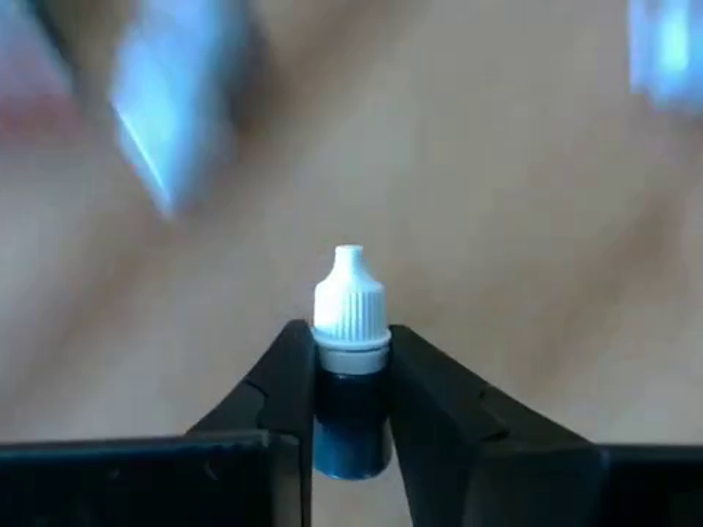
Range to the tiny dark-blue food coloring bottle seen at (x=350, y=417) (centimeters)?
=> 8.7 centimeters
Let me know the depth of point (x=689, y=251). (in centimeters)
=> 14.2 centimeters
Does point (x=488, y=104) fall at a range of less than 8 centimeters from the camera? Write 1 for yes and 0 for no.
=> 0
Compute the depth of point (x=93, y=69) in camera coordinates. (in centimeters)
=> 10.6 centimeters
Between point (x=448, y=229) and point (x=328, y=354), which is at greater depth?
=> point (x=448, y=229)
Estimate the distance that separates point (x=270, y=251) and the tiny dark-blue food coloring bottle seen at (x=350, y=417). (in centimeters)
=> 4.7 centimeters
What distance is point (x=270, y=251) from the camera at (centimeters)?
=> 11.6 centimeters
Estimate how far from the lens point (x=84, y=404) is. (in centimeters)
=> 10.6 centimeters
